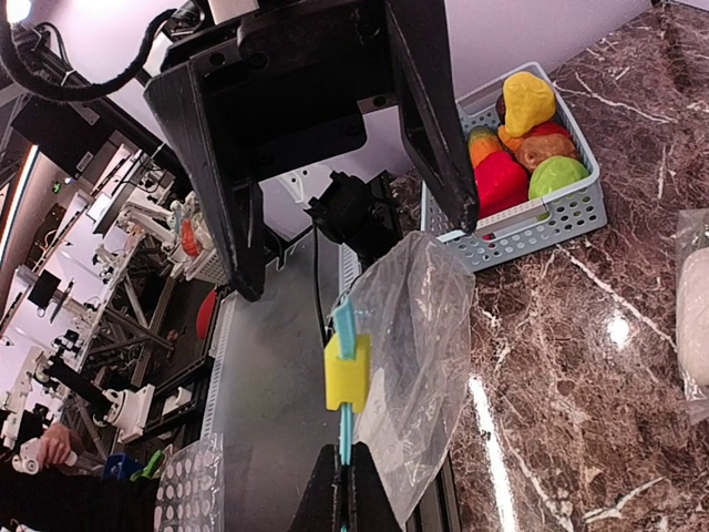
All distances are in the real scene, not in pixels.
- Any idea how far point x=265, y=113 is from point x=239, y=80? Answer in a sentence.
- Going straight from point x=265, y=113 to point x=239, y=80 covers 1.8 centimeters.
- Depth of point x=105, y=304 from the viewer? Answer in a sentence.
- The depth of point x=105, y=304 is 298.2 centimeters.
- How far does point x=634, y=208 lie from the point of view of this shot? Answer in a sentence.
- The camera sees point x=634, y=208 at a depth of 32.7 centimeters.
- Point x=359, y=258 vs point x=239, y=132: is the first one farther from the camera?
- Yes
